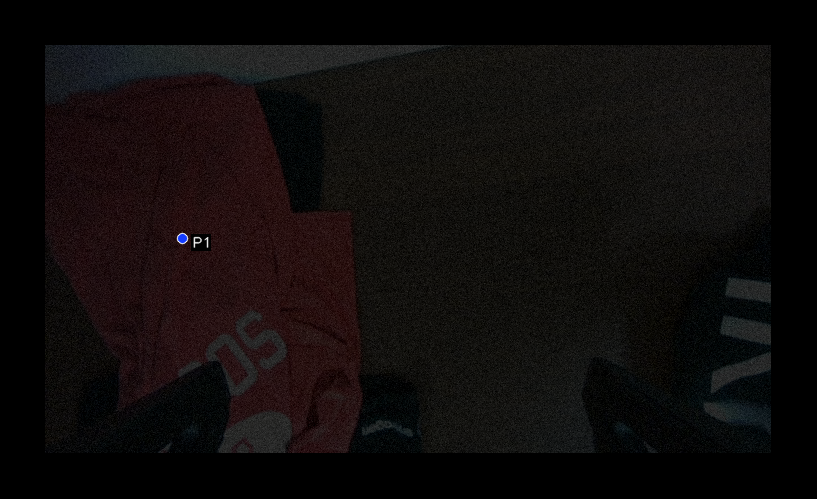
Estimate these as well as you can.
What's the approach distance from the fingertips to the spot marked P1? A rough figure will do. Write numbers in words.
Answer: twenty-four centimetres
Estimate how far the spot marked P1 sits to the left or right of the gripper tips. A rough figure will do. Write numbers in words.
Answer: twenty-one centimetres to the left
